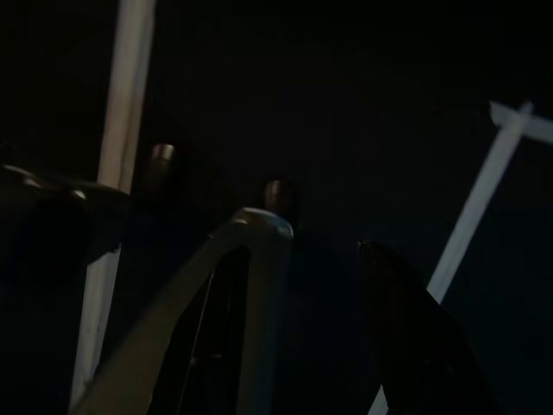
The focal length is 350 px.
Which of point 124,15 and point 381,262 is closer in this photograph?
point 381,262

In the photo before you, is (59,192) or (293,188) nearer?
(59,192)

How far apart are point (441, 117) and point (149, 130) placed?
1.602ft

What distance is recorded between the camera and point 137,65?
563 mm

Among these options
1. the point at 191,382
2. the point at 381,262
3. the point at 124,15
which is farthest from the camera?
the point at 124,15

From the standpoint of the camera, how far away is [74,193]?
296 mm

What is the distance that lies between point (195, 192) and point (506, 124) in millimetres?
534

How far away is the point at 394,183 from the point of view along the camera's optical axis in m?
0.596

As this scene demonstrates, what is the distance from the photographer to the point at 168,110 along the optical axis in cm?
58.0

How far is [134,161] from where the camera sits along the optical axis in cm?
59.7

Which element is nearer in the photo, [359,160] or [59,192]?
[59,192]

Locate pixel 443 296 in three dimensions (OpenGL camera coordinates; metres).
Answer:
(0.298, -0.168, -0.620)

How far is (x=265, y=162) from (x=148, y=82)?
0.233 metres

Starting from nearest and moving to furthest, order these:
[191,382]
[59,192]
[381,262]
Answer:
[191,382] < [381,262] < [59,192]

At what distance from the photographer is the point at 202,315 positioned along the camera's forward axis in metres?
0.078

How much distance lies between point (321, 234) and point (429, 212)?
18.9 centimetres

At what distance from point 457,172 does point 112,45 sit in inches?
23.87

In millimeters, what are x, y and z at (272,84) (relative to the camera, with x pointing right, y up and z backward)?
(-8, 193, -567)

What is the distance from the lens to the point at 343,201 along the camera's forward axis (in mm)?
605

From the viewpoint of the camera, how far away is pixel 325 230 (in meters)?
0.613

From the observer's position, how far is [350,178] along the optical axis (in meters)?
0.599

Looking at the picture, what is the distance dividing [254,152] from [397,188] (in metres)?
0.254

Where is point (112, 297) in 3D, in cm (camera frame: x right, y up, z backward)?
(-31.4, -18.2, -65.8)
